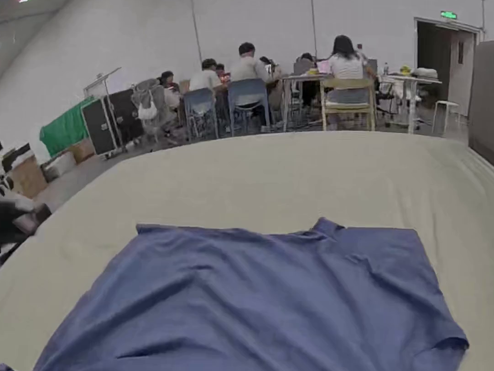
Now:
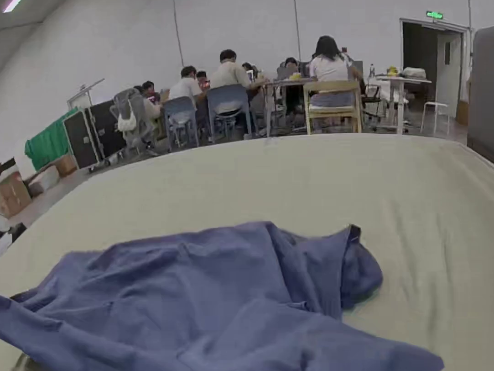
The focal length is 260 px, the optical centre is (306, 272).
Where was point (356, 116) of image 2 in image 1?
[370, 113]
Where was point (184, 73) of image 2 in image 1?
[205, 66]
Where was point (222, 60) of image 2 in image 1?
[242, 53]
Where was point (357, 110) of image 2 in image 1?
[371, 107]
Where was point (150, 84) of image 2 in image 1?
[169, 75]
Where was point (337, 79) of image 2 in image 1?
[352, 77]
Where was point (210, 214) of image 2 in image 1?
[252, 193]
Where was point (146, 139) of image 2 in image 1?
[165, 128]
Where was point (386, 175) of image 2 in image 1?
[393, 169]
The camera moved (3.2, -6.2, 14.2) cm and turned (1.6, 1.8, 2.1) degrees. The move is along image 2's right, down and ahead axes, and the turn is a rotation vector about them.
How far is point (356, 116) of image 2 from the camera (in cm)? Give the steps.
In image 1: (370, 113)
Lens distortion: too large to triangulate
Depth by eye ≈ 228.3 cm
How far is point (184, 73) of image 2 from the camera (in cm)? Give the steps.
In image 1: (205, 66)
Lens distortion: too large to triangulate
Depth by eye ≈ 250.2 cm
